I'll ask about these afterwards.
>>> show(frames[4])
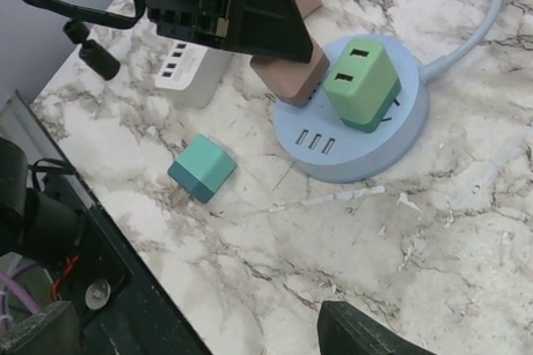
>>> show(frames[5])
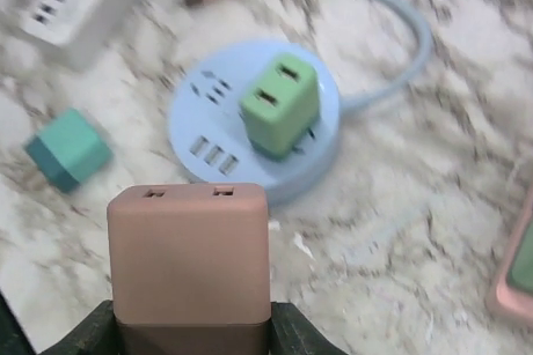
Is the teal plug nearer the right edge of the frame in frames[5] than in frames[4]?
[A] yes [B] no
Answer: B
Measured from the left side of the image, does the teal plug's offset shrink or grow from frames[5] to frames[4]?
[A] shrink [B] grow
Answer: B
